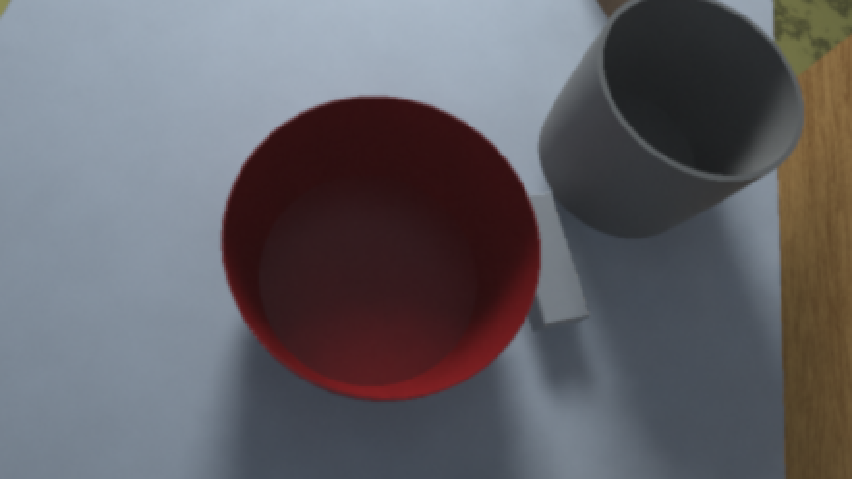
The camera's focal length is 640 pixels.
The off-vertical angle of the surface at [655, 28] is 1°.
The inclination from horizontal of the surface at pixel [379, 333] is 0°.
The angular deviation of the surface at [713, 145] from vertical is 3°.
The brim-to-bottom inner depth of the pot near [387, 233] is 69 mm.
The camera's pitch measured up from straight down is 23°.
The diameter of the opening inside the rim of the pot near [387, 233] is 155 mm.
